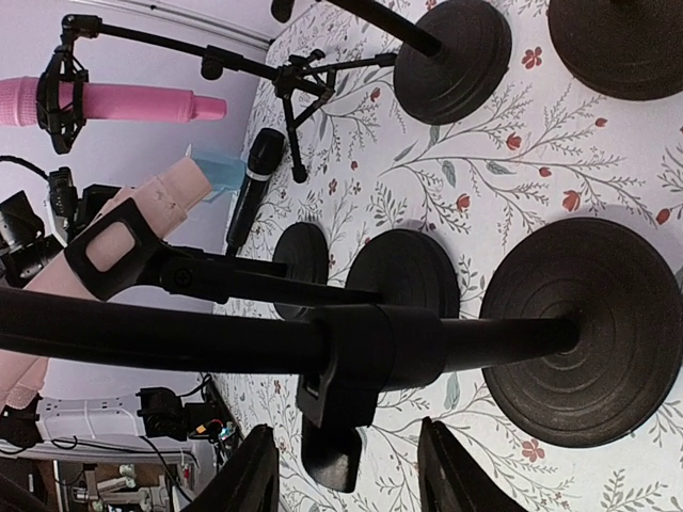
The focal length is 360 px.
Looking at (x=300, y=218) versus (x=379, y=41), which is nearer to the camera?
(x=379, y=41)

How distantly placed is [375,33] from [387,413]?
14.76 inches

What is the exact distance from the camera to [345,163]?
1.188ft

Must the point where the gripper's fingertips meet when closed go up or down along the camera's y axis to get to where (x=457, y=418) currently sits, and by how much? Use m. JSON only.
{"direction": "down", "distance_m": 0.053}

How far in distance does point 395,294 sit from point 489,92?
0.155 meters

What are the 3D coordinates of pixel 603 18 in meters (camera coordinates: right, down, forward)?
(0.141, -0.127, 0.132)

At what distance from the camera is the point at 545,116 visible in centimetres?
18.2

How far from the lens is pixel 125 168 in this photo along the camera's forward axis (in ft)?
2.104

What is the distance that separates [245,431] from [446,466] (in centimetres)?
51.4

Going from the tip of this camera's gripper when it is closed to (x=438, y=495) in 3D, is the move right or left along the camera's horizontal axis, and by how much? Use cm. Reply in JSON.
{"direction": "right", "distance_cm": 2.3}

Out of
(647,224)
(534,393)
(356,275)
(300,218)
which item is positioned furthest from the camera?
(300,218)

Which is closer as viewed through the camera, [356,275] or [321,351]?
[321,351]

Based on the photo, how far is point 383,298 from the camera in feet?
0.850

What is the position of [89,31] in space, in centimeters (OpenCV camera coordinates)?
(-23.7, -20.8, 23.8)

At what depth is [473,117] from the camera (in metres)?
0.230

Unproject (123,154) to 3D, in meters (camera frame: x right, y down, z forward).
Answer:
(-0.450, -0.204, 0.634)

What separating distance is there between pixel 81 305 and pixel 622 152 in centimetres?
21.9

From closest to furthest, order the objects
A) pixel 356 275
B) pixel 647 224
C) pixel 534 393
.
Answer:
1. pixel 647 224
2. pixel 534 393
3. pixel 356 275

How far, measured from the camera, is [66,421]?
0.431 meters

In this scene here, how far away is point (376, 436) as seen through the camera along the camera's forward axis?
0.268 meters

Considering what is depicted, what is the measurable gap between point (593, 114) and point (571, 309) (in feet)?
0.350

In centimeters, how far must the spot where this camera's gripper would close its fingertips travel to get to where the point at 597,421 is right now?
12.4

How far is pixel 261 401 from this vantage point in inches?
18.18

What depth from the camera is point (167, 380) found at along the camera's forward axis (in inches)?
29.65

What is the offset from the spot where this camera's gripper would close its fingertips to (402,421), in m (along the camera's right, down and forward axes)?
(0.043, 0.072, 0.154)

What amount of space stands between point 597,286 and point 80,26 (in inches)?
17.07
